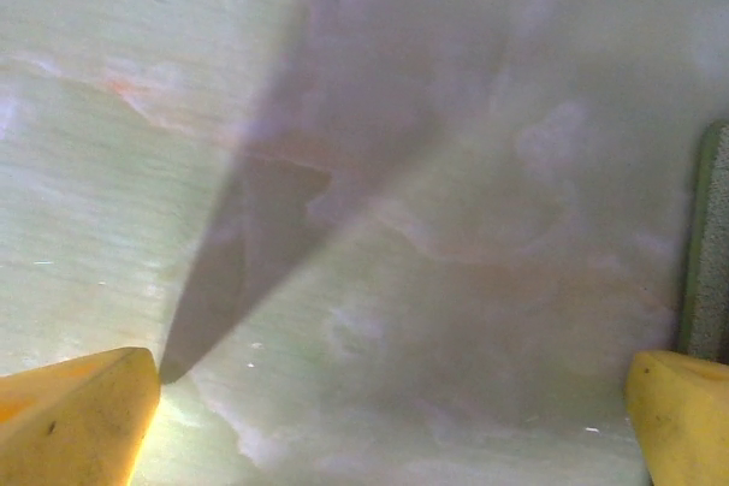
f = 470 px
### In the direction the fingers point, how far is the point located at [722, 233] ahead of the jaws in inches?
around 0.3in

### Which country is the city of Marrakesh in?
Marrakesh is in Morocco.

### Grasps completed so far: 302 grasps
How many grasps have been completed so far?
302 grasps have been completed so far.

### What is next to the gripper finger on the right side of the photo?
A grey object with a green edge

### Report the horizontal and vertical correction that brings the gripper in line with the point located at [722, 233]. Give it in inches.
2.5in to the right / 0.9in up

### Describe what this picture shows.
Two yellow gripper fingers are held over a pale green marbled surface with shadows across it, and part of a grey object with a green edge is visible at the right.

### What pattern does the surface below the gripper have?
It has a cloudy, veined pattern like marble.

